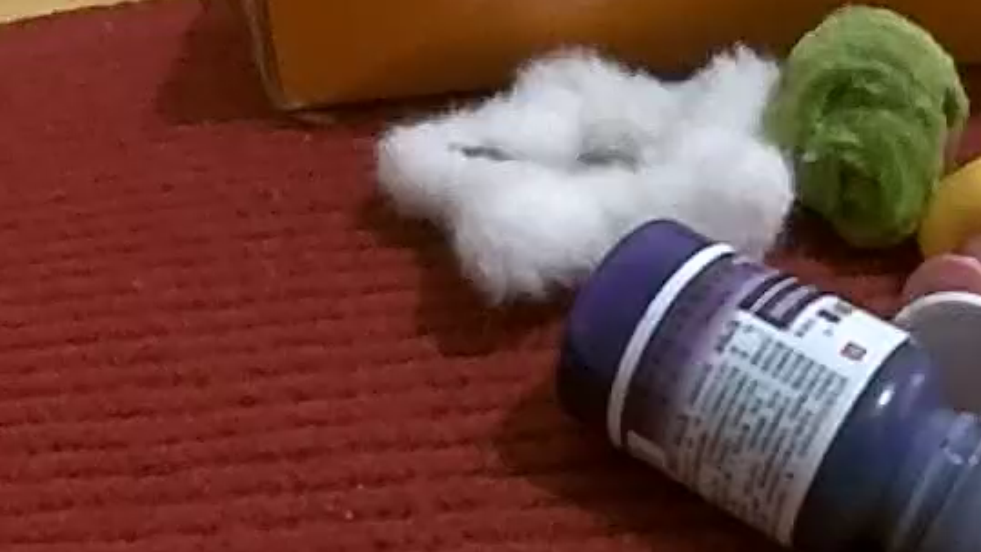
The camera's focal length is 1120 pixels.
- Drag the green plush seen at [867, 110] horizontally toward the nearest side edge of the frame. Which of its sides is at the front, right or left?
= right
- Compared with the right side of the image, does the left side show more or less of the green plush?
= less
